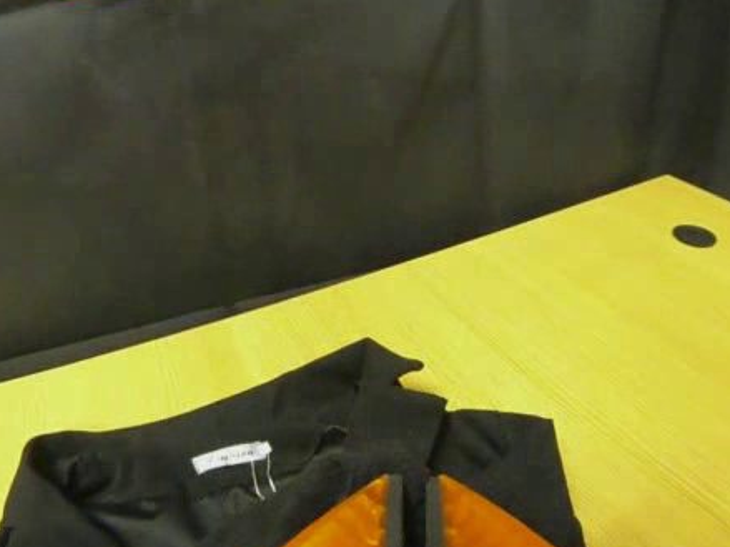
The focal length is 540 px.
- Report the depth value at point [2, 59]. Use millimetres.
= 311
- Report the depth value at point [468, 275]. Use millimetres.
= 486
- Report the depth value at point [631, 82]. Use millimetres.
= 536
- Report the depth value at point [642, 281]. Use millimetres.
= 444
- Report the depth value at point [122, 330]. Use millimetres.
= 478
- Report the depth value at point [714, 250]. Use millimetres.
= 480
